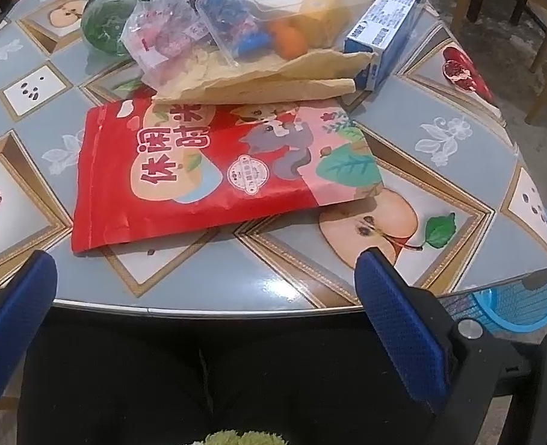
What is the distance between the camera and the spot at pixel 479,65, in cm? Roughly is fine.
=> 105 cm
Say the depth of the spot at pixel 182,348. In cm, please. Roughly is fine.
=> 28 cm
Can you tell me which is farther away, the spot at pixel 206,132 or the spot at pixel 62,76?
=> The spot at pixel 62,76
